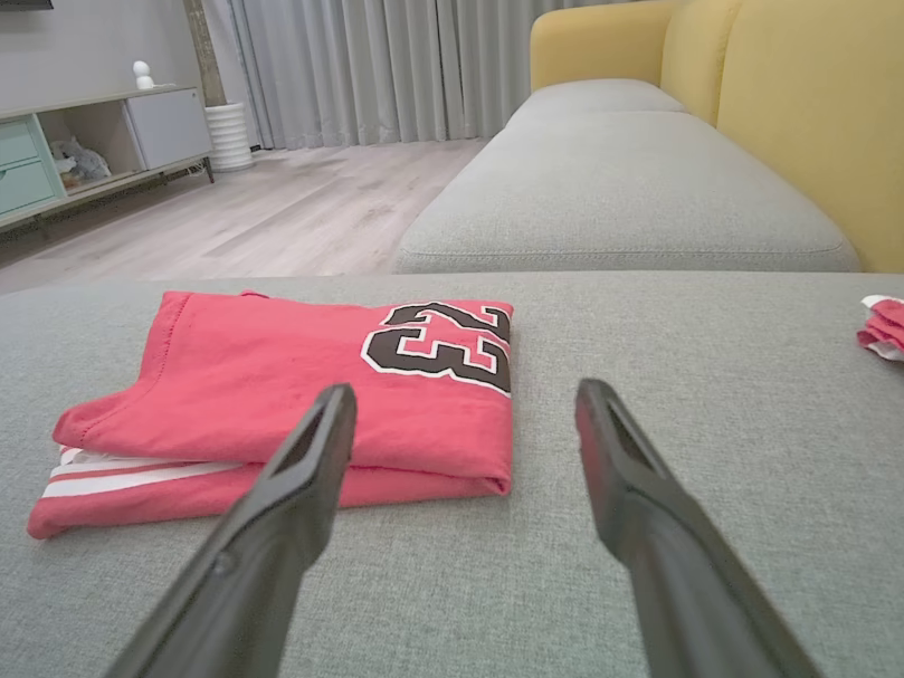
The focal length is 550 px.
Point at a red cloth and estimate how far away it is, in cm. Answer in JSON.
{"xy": [171, 442], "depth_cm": 24.3}
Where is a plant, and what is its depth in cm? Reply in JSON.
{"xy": [201, 44], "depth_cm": 301.9}
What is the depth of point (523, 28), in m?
3.24
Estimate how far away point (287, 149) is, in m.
3.85
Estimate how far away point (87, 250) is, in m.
2.01
